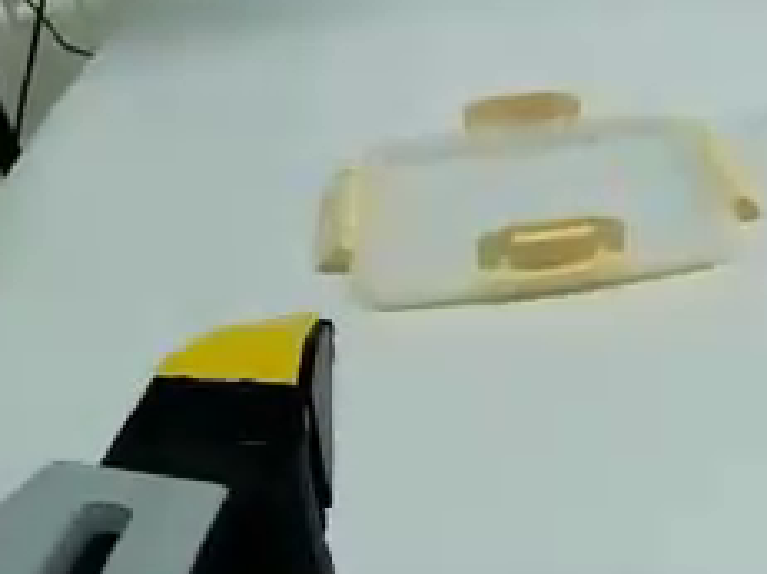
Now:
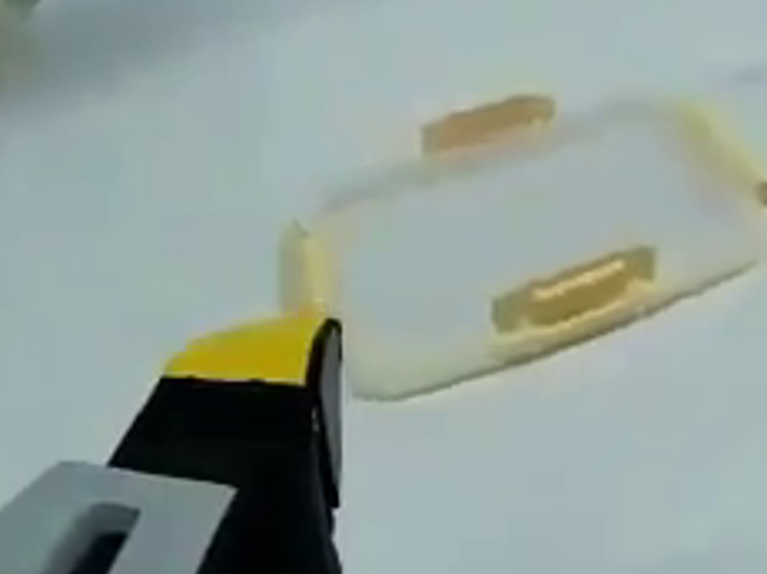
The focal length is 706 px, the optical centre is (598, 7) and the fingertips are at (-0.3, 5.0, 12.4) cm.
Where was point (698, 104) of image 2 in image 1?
[710, 129]
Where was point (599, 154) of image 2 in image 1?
[608, 156]
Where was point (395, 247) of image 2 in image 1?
[416, 201]
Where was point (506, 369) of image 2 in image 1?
[488, 303]
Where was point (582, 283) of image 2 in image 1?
[555, 237]
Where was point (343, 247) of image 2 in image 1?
[375, 193]
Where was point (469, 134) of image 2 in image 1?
[503, 118]
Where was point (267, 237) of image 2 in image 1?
[315, 177]
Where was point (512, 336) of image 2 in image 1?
[493, 274]
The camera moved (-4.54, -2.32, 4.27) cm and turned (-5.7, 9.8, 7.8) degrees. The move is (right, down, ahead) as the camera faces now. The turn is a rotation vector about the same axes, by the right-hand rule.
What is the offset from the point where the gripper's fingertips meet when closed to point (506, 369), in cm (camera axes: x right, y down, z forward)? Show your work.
Match in image 1: (488, 303)
Lens distortion: too large to triangulate
Estimated depth ≈ 22.1 cm
Right of the camera ≈ -3.2 cm
Down from the camera ≈ 12.6 cm
From the fingertips = (right, down, depth) - fingertips = (-3.2, 12.6, 22.1) - (-0.3, 5.0, 12.4) = (-2.9, 7.6, 9.7) cm
If I closed now, would that point be between the fingertips? no
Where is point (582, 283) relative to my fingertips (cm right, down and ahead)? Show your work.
Match in image 1: (555, 237)
Lens distortion: small
Without the rotation = (555, 237) rotated by (5.7, -9.8, -7.8) degrees = (462, 177)
Disparity in x = 462 - 582 = -120 px
Pixels from centre = 462 - 598 = -136 px
Depth = (focal length * move right - pixels from centre * move ahead) / disparity = (706 * (-4.54) - (-136) * 4.27) / (-120) = (-3205.24 - (-580.72)) / (-120) = -2624.52 / (-120) = 21.9 cm
Right of the camera ≈ -0.5 cm
Down from the camera ≈ 9.1 cm
From the fingertips = (right, down, depth) - fingertips = (-0.5, 9.1, 21.9) - (-0.3, 5.0, 12.4) = (-0.2, 4.1, 9.5) cm
If I closed now, would that point be between the fingertips? no
